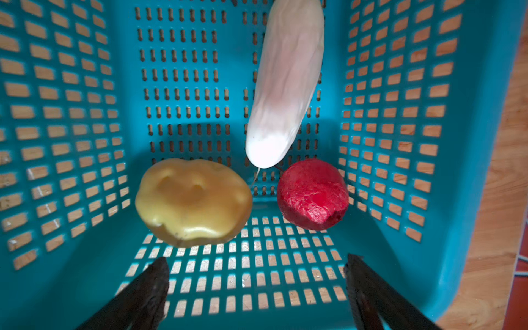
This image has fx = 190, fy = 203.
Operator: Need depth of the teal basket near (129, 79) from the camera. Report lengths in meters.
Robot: approximately 0.164 m
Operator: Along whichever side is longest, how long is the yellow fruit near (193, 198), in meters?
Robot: approximately 0.089 m
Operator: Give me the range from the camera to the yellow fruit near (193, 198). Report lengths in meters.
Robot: approximately 0.138 m
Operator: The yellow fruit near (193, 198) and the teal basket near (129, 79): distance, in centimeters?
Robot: approximately 11.8 cm
